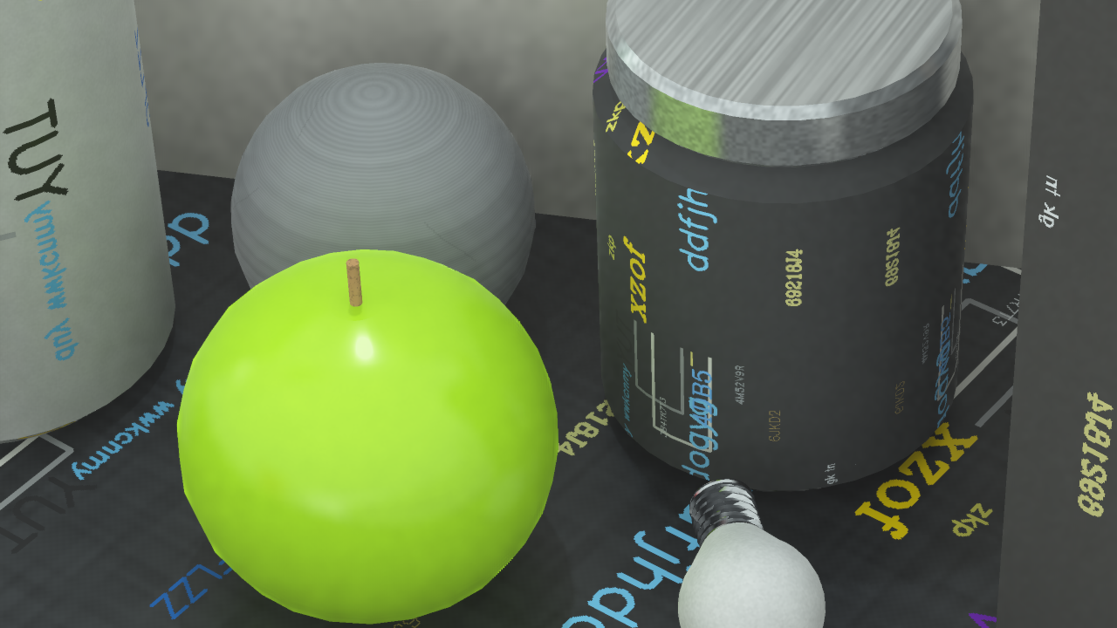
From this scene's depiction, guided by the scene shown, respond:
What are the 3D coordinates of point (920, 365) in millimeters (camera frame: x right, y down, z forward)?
(75, 11, 717)

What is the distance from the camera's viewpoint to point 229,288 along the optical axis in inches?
31.09

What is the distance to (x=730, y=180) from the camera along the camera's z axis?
67.6cm

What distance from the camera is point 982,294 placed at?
2.558 ft

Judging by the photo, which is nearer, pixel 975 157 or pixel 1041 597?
pixel 1041 597

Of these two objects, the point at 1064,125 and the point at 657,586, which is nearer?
the point at 1064,125

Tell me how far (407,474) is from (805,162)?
0.10 metres

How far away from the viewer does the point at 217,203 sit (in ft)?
2.67

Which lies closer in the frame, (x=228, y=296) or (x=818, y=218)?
(x=818, y=218)

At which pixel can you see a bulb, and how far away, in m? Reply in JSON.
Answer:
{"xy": [744, 568], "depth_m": 0.674}

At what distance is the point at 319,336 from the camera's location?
0.67m

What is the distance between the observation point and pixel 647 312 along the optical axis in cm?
70.8

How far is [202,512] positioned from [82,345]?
72 millimetres

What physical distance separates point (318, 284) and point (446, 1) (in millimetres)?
115

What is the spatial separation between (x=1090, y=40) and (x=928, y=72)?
0.09 metres

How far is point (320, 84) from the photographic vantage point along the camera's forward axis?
74.2 centimetres

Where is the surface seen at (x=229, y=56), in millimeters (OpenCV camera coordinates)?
(-76, -60, 797)

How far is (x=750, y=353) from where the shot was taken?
70.0cm
